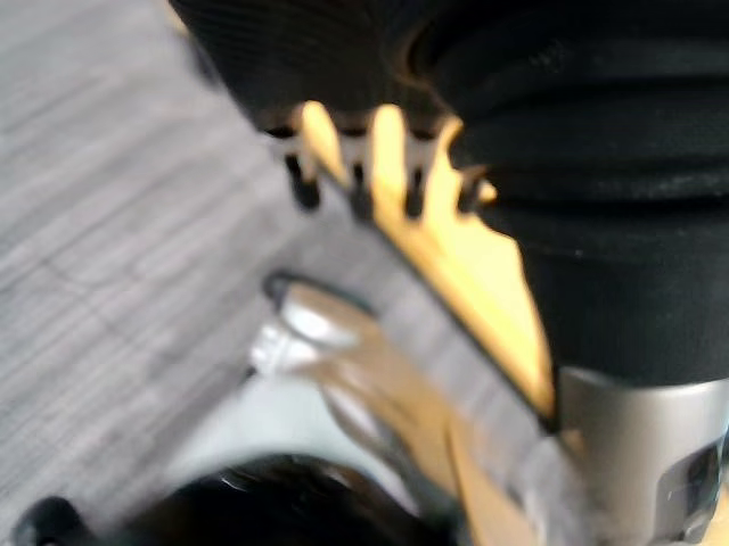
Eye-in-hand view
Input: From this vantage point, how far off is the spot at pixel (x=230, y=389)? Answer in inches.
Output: 20.1 inches
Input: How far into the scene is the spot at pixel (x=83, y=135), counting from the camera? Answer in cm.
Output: 52.1 centimeters
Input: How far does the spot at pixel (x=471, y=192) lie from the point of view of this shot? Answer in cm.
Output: 13.4 centimeters
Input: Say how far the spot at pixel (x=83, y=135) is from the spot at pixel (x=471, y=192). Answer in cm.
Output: 64.3 centimeters
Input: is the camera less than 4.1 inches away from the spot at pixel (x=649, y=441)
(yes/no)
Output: yes
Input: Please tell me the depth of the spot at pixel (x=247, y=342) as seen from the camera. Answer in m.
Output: 0.529 meters
